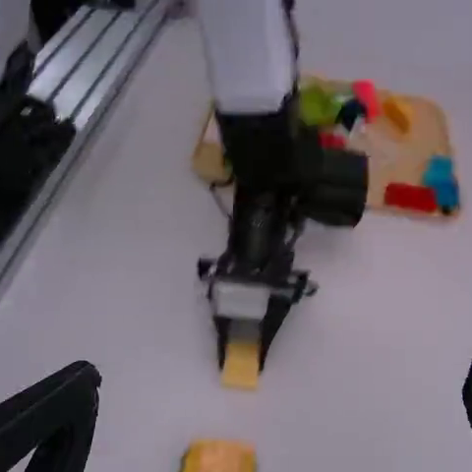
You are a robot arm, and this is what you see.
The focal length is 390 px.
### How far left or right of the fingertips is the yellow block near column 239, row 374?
41 millimeters left.

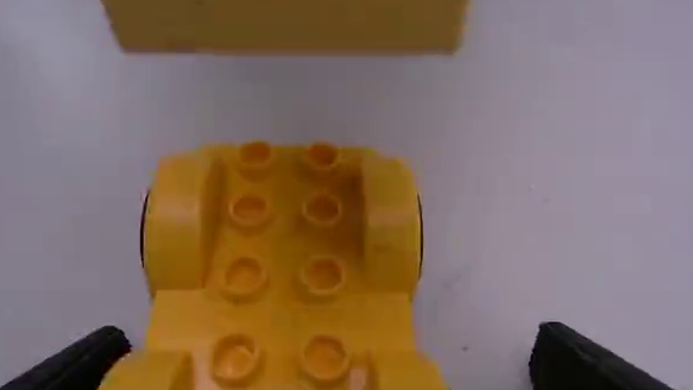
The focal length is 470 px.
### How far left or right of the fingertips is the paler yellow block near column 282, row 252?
10 millimeters left.

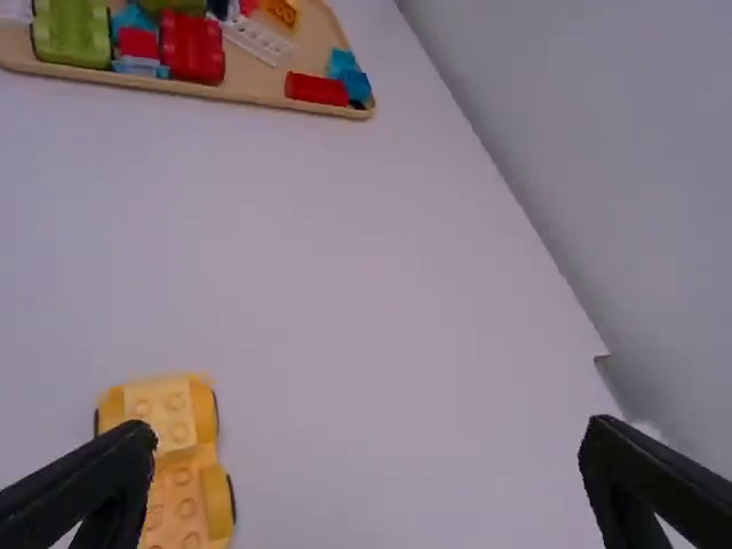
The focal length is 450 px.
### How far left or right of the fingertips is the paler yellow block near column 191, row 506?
88 millimeters left.

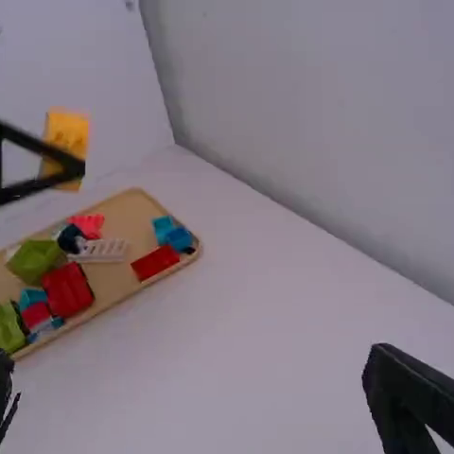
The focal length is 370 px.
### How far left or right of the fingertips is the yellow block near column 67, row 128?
90 millimeters left.

